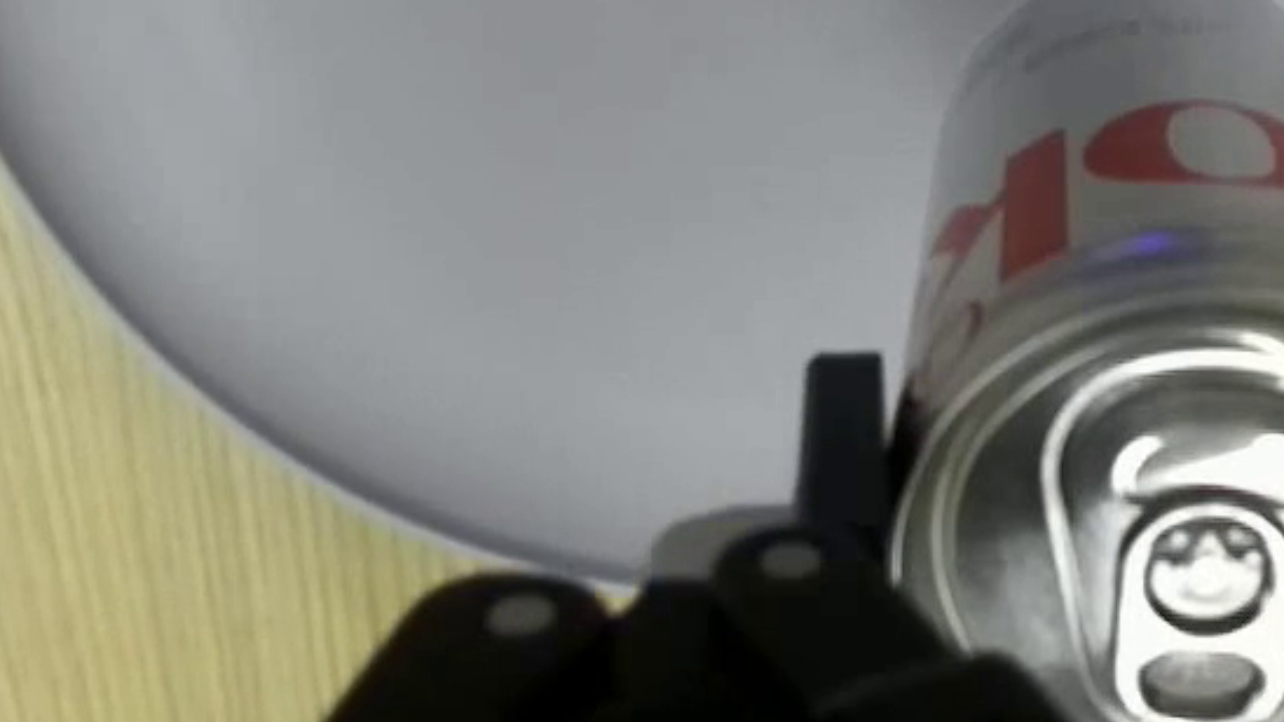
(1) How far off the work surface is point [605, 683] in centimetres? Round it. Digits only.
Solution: 19
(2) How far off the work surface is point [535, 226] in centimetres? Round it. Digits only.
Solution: 0
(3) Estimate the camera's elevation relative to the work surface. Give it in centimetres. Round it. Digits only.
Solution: 29
